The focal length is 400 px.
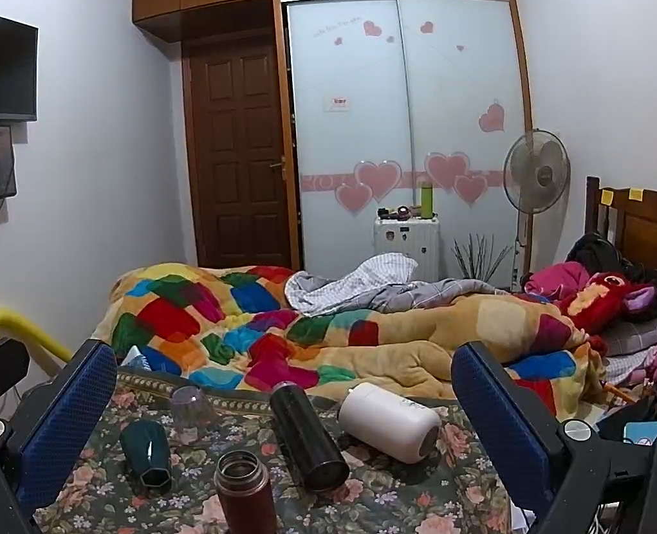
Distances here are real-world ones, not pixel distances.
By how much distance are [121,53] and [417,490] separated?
8.833 ft

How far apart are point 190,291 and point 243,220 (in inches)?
78.86

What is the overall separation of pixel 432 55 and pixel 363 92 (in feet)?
1.636

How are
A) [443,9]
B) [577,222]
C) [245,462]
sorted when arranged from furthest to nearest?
[443,9] → [577,222] → [245,462]

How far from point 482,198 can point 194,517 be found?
232.7cm

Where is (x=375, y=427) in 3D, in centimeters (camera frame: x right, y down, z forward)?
(6.9, 22.1, 51.7)

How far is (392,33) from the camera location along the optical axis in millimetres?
2101

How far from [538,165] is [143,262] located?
8.038ft

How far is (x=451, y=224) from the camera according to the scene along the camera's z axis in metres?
2.375

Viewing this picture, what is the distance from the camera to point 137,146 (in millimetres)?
2342

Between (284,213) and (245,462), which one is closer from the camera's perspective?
(245,462)

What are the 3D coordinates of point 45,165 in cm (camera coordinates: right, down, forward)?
(-129.6, -45.1, 145.6)

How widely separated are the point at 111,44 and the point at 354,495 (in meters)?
2.562

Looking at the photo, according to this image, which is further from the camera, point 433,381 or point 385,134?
point 385,134

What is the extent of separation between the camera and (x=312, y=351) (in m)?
1.004

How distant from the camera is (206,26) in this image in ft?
8.038

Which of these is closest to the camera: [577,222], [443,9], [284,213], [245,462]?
[245,462]

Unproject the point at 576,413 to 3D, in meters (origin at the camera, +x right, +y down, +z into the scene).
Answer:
(0.628, 0.373, 0.810)

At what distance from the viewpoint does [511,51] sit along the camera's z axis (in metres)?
2.064

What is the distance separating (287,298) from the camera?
133.9 centimetres

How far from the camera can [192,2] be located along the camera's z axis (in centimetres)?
206.0

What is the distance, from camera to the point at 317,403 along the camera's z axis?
29.47 inches
